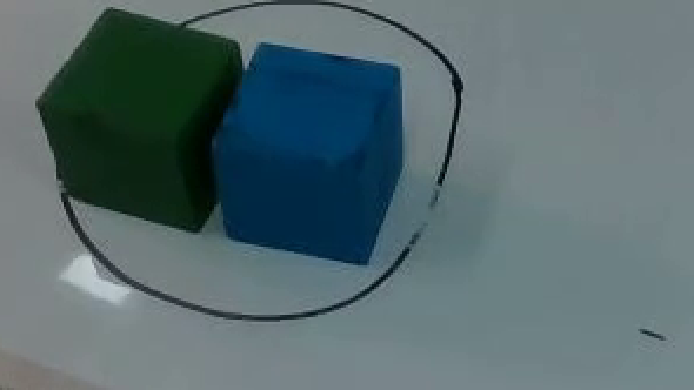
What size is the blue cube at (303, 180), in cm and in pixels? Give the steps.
True size ≈ 6.7 cm
Endpoints: (290, 249), (328, 56)
Size in pixels = √((328 - 290)² + (249 - 56)²) = 197 px
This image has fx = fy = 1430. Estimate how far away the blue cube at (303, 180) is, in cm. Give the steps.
Distance from the camera = focal length · true size / size in pixels = 1430 · 6.7 / 197 = 48.6 cm
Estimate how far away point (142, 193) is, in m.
0.49
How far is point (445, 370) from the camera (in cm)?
46.4
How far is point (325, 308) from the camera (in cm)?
47.9
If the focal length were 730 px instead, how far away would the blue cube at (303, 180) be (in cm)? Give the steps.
Distance from the camera = focal length · true size / size in pixels = 730 · 6.7 / 197 = 24.8 cm
